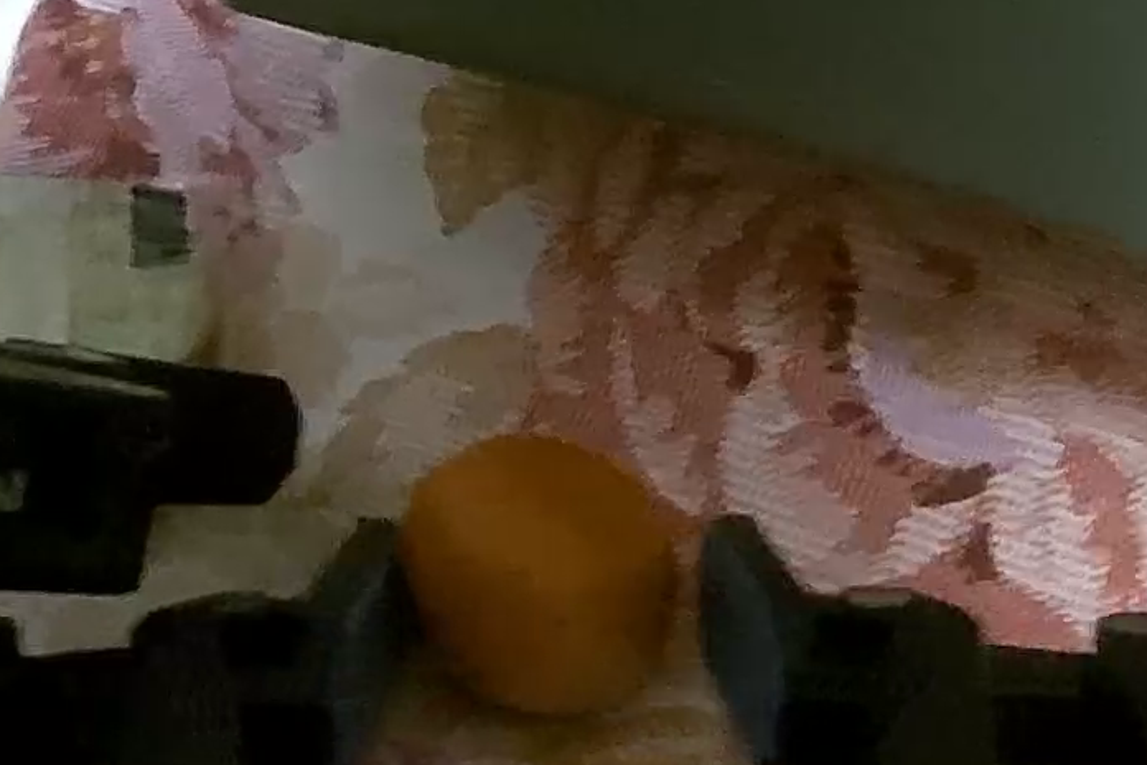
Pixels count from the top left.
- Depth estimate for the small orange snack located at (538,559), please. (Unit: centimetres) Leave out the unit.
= 12.3
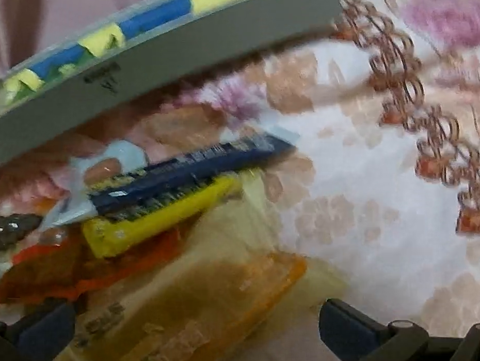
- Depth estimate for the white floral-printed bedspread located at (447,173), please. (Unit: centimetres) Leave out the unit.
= 19.7
